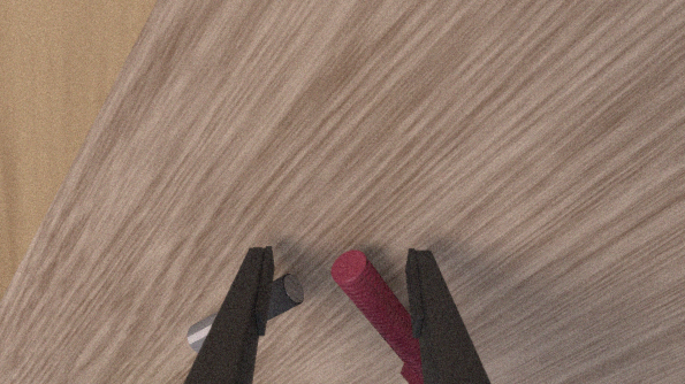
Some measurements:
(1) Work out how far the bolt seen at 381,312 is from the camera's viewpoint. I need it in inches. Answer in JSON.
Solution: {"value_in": 5.8}
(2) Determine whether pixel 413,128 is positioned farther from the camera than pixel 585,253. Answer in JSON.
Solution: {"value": false}
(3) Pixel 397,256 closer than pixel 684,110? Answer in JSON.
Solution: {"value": false}
